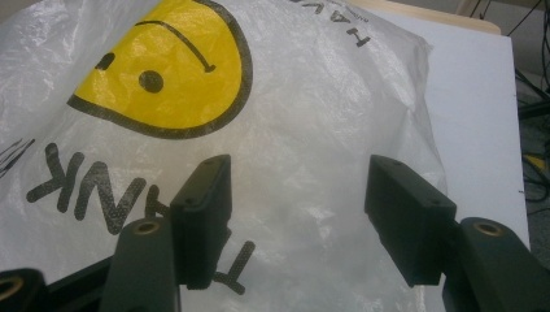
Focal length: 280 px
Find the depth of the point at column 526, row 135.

about 1.116 metres

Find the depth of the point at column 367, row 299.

about 0.156 metres

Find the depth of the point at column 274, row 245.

about 0.174 metres

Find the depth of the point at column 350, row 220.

about 0.183 metres

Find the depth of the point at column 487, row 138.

about 0.235 metres

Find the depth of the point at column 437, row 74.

about 0.289 metres

